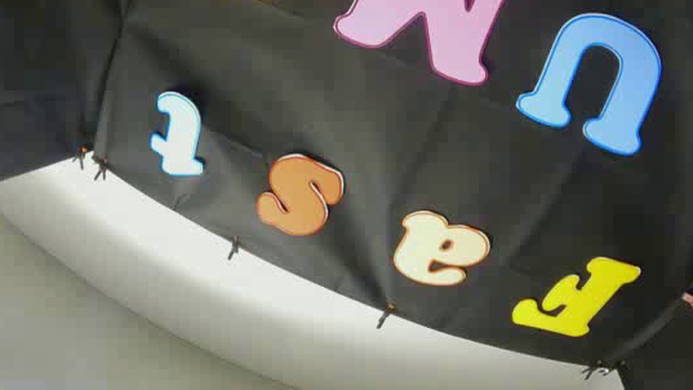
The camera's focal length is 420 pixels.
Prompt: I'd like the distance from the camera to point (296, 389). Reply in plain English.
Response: It's 6.9 ft away.

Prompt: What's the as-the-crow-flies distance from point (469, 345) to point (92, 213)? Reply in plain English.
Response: Somewhere around 5.4 ft.

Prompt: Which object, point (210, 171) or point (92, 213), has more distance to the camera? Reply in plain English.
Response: Point (92, 213) is the more distant one.

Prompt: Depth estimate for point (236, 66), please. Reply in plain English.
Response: Point (236, 66) sits about 3.3 ft away.

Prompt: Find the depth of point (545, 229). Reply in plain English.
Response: 3.4 ft.

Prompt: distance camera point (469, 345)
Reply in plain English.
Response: It's about 4.8 ft away.

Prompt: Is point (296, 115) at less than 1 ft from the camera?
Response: no

